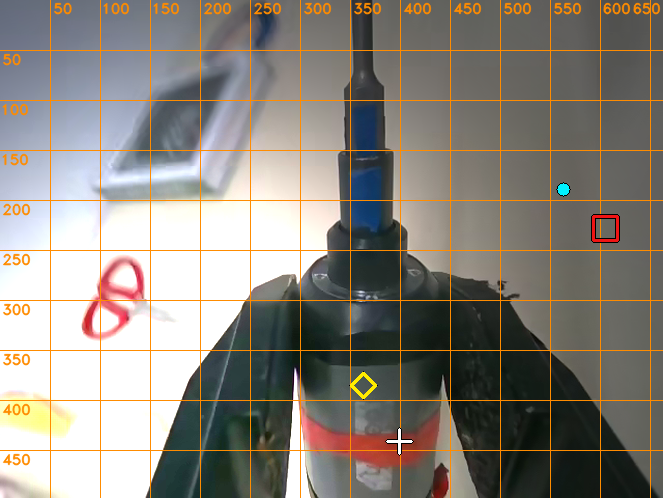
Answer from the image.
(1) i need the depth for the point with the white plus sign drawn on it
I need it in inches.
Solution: 3 inches
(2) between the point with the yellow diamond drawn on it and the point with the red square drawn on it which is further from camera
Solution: The point with the red square drawn on it
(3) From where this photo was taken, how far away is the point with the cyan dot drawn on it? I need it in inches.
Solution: 8 inches
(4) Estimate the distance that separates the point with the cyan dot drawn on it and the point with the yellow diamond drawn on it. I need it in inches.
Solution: 7 inches
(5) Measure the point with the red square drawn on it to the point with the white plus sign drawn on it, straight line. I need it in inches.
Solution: 6 inches
